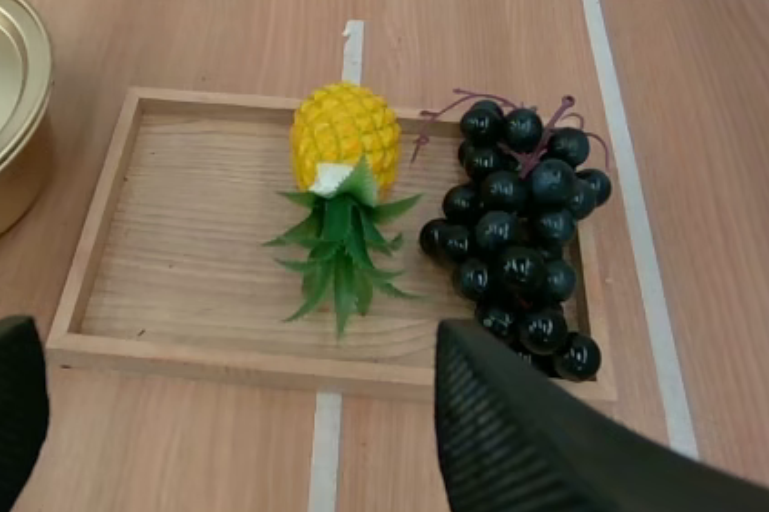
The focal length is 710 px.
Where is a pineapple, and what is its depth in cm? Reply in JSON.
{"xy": [344, 133], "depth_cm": 34.3}
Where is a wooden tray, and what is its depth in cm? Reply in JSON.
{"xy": [175, 289], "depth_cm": 35.9}
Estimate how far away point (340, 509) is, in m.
0.309
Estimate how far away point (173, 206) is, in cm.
38.7
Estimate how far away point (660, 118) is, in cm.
43.3
